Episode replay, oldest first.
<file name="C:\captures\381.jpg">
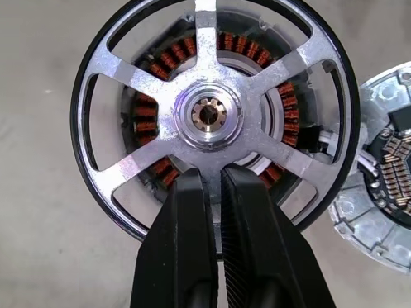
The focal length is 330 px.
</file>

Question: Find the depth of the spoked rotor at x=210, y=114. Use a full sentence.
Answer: The camera is separated from the spoked rotor at x=210, y=114 by 3.7 in.

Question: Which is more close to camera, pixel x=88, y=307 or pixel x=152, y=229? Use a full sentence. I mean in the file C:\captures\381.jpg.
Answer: Comparing pixel x=88, y=307 with pixel x=152, y=229, the nearer to the camera is pixel x=152, y=229.

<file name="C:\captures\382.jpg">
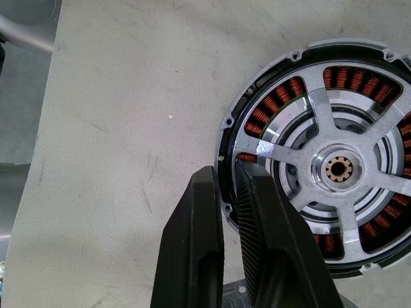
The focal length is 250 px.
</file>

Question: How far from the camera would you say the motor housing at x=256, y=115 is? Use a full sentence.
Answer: The motor housing at x=256, y=115 appears at a camera distance of 4.4 in.

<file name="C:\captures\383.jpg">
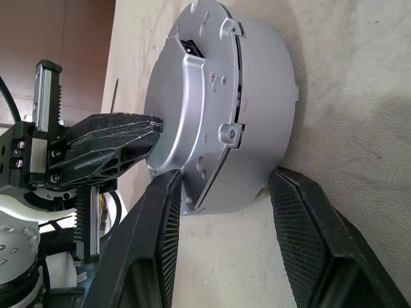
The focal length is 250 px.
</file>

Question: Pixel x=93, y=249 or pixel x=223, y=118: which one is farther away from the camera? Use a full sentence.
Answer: Of pixel x=93, y=249 and pixel x=223, y=118, the more remote from the camera is pixel x=93, y=249.

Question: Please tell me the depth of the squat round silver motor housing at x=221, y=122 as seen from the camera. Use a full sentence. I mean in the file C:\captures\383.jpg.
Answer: The squat round silver motor housing at x=221, y=122 sits 3.3 in from the camera.

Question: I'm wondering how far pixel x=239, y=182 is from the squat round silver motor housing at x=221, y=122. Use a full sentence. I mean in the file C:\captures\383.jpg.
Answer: Measured point to point, the squat round silver motor housing at x=221, y=122 and pixel x=239, y=182 are 0.9 in apart.

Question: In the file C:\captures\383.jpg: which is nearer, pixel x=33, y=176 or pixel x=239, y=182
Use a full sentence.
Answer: Weighing pixel x=33, y=176 against pixel x=239, y=182 for camera distance, the nearer is pixel x=239, y=182.

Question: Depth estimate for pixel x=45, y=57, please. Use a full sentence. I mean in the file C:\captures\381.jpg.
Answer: Pixel x=45, y=57 has a depth from the camera of 5.3 in.

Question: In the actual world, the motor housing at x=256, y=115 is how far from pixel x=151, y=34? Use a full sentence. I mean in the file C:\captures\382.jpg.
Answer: The straight-line distance between the motor housing at x=256, y=115 and pixel x=151, y=34 is 2.9 in.

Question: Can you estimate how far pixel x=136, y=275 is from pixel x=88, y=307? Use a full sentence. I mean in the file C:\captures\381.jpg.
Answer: The estimated distance from pixel x=136, y=275 to pixel x=88, y=307 is 4.1 in.

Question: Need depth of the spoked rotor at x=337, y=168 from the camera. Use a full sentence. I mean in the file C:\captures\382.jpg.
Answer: Relative to the camera, the spoked rotor at x=337, y=168 sits at a depth of 4.0 in.

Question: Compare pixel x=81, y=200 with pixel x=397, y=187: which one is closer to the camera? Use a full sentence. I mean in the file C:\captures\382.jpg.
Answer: Of pixel x=81, y=200 and pixel x=397, y=187, the one in front from the camera's view is pixel x=397, y=187.

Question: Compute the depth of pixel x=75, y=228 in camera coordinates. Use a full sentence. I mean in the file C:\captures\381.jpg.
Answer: The z-distance from the camera to pixel x=75, y=228 is 5.6 in.

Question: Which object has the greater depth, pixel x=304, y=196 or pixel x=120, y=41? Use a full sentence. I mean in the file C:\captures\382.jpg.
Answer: Of the two, pixel x=304, y=196 and pixel x=120, y=41, the farther is pixel x=120, y=41.

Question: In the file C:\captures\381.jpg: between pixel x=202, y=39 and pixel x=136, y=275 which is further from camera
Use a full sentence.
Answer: When pixel x=202, y=39 and pixel x=136, y=275 are compared by camera distance, the farther is pixel x=202, y=39.

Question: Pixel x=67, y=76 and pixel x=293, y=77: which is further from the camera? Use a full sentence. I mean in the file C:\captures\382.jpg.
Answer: Between pixel x=67, y=76 and pixel x=293, y=77, the object deeper in the scene is pixel x=67, y=76.

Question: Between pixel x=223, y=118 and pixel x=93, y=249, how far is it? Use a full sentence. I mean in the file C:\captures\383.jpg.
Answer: A string stretched from pixel x=93, y=249 to pixel x=223, y=118 would measure 5.0 in.

